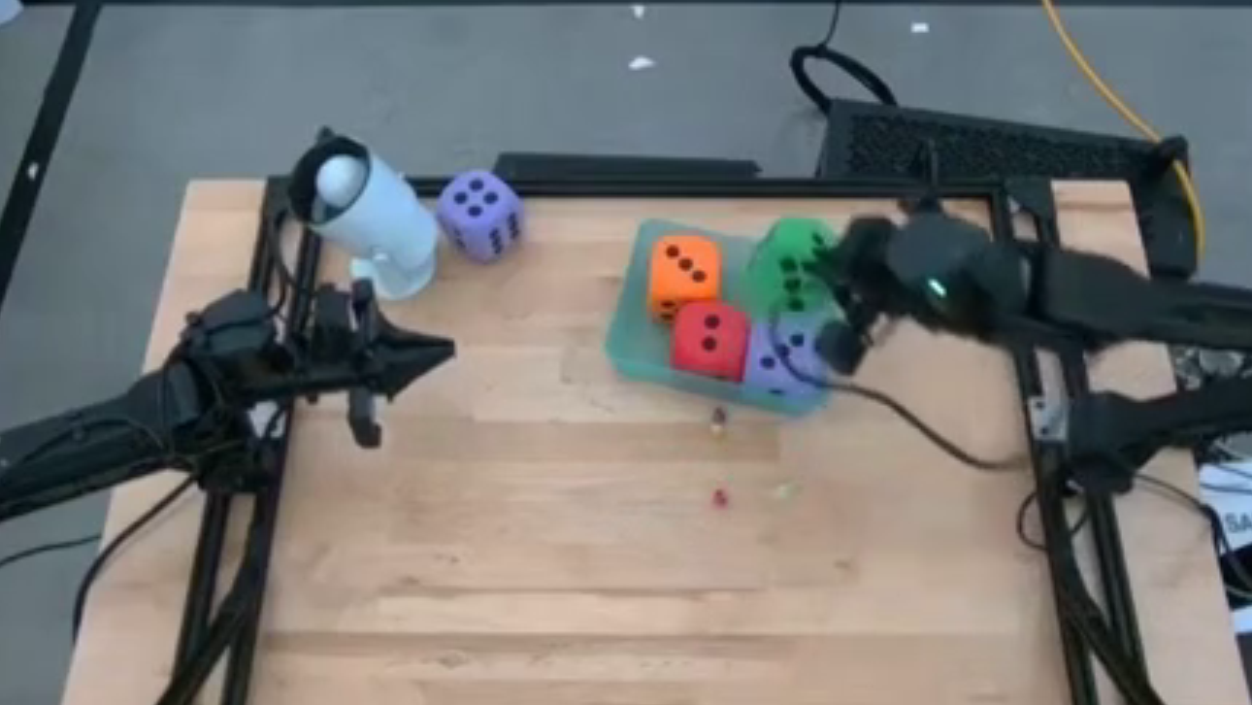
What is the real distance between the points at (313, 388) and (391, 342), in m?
0.086
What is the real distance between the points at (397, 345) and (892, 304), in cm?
47.4
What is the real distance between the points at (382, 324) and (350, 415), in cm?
10.7
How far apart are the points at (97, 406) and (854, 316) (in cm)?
68.3
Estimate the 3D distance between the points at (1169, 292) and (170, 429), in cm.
84.5
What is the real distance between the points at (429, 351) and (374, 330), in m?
0.060
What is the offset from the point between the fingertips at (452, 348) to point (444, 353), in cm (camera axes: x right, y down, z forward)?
-0.6, 0.5, -1.3
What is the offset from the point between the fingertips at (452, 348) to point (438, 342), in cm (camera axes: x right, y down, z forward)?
-1.3, -0.6, -0.5
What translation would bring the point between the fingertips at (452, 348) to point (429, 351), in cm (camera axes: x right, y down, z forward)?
-2.0, 0.2, -1.5
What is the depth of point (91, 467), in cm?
87.0
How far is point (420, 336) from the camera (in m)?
0.917
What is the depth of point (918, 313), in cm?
77.2
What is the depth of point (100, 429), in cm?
82.5
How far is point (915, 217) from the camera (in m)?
0.808
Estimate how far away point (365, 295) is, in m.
0.922
